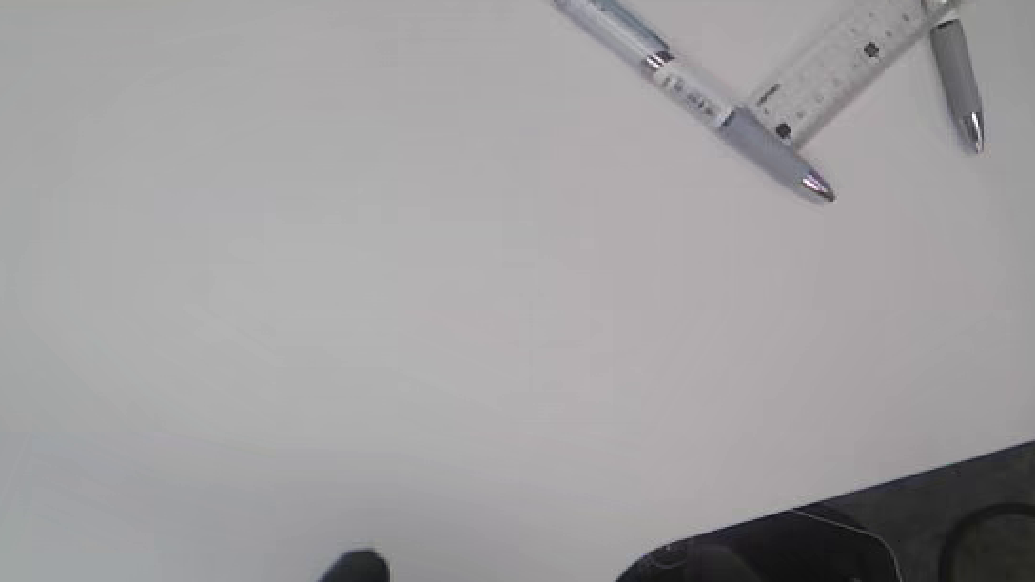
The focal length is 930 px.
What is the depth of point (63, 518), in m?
0.334
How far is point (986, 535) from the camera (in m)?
1.320
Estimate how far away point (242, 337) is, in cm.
34.7
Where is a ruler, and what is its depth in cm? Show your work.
Location: (889, 19)
Edge pixels: (858, 0), (905, 50)
Size in pixels = √((905 - 858)² + (50 - 0)²) = 69 px
True size ≈ 2.8 cm
Depth = focal length · true size / size in pixels = 930 · 2.8 / 69 = 37.7 cm
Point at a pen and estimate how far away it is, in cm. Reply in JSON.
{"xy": [585, 2], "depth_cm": 36.9}
